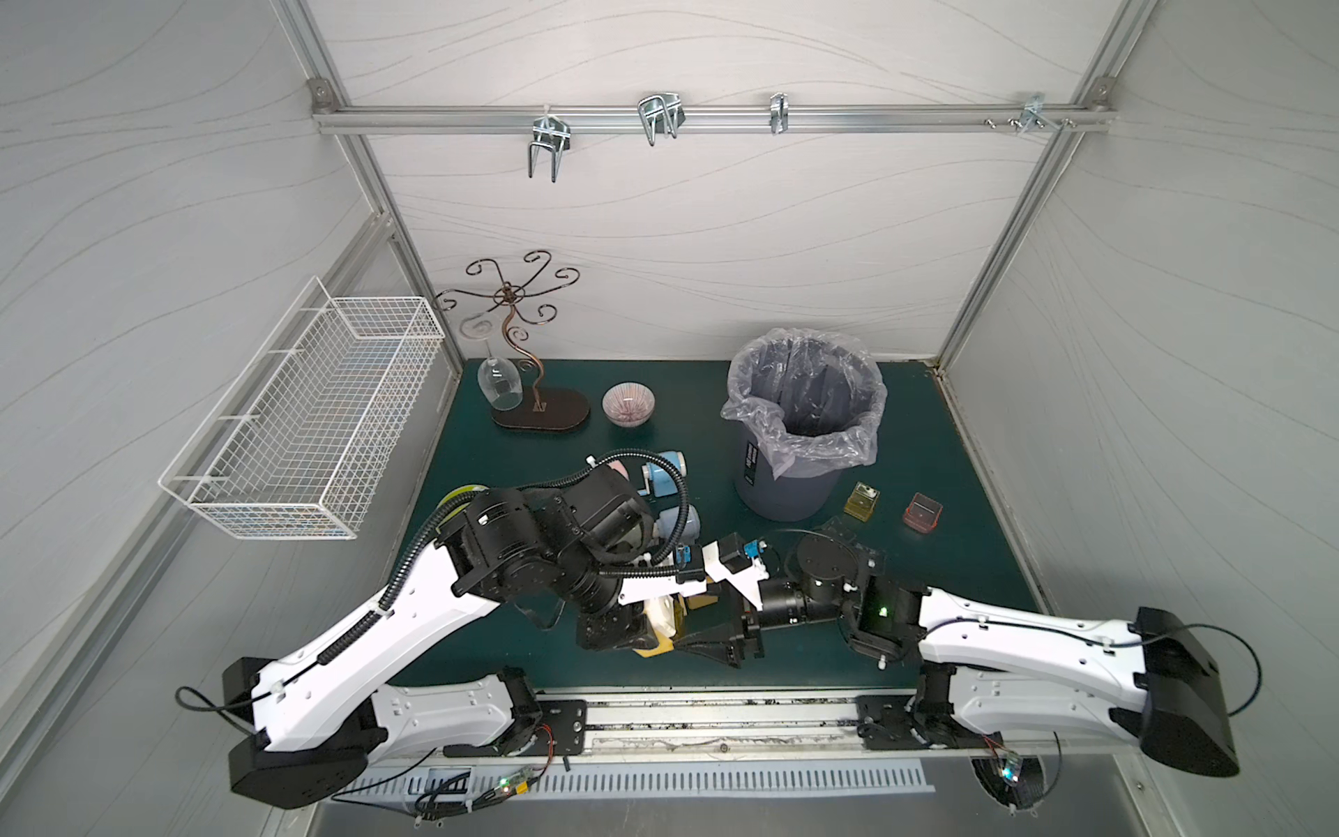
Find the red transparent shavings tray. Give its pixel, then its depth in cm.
(923, 514), 97.5 cm
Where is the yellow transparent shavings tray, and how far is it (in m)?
(862, 501), 0.995 m
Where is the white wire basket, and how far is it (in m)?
(301, 443), 0.698 m
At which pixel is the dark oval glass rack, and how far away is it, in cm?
(565, 410), 113.3 cm
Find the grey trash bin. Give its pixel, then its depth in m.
(761, 497), 0.980 m
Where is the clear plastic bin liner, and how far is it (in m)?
(807, 399), 0.973 m
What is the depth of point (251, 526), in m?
0.585
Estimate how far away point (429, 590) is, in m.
0.396
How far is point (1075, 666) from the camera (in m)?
0.456
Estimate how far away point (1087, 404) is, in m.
0.834
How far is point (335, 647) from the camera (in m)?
0.380
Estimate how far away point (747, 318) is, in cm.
119.5
